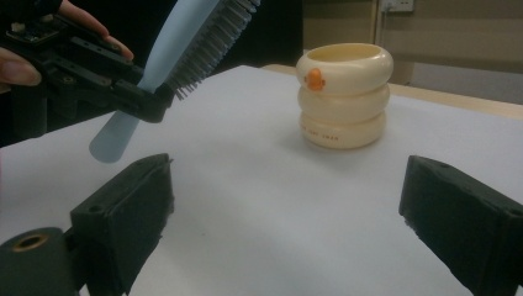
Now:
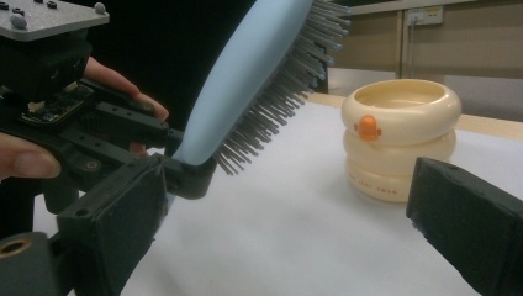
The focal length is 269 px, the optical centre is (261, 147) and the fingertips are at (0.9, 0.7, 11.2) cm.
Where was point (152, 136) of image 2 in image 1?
[119, 71]
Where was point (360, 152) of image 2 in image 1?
[310, 105]
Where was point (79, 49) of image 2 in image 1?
out of view
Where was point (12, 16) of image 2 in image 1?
out of view
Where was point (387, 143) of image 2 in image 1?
[331, 94]
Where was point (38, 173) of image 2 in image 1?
[21, 80]
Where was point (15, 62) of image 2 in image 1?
out of view
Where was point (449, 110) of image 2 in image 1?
[384, 67]
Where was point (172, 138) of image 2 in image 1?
[136, 73]
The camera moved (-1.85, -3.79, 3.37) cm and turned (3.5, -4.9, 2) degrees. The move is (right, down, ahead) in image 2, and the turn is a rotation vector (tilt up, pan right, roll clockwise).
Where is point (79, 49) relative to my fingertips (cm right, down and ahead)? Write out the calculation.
Same point in image 1: out of view, so can't triangulate
Depth by eye: about 15.6 cm
Right of the camera = (x - centre x) * depth / focal length = (79 - 261) * 15.6 / 269 = -10.6 cm
Down from the camera = (y - centre y) * depth / focal length = (49 - 147) * 15.6 / 269 = -5.7 cm
Offset = (right, down, depth) - fingertips = (-10.6, -5.7, 15.6) - (0.9, 0.7, 11.2) = (-11.5, -6.4, 4.4) cm
Would the fingertips close on that exact spot? no
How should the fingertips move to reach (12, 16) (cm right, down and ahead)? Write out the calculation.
Same point in image 1: out of view, so can't triangulate
Depth by eye: about 12.3 cm
Right of the camera = (x - centre x) * depth / focal length = (12 - 261) * 12.3 / 269 = -11.4 cm
Down from the camera = (y - centre y) * depth / focal length = (16 - 147) * 12.3 / 269 = -6.0 cm
Offset = (right, down, depth) - fingertips = (-11.4, -6.0, 12.3) - (0.9, 0.7, 11.2) = (-12.3, -6.7, 1.1) cm
Would the fingertips close on that exact spot? no
